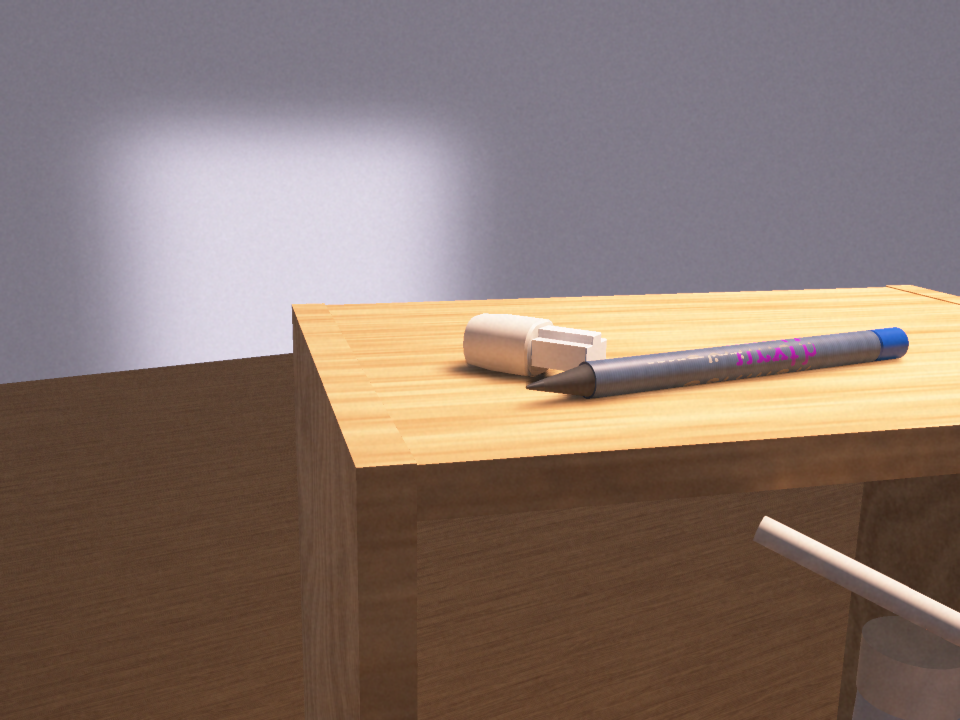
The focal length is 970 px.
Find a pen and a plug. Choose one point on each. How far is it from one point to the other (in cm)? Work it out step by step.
Pen: pixel (724, 363), depth ≈ 23.6 cm
Plug: pixel (528, 345), depth ≈ 23.7 cm
Difference in the image plane ≈ 4.8 cm
Depth difference = 23.7 - 23.6 = 0.1 cm
Straight-line distance = √(difference in the image plane² + depth difference²) = √(4.8² + 0.1²) = 4.8 cm
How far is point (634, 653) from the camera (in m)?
2.175
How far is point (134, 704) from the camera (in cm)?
195.8
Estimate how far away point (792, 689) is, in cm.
204.4
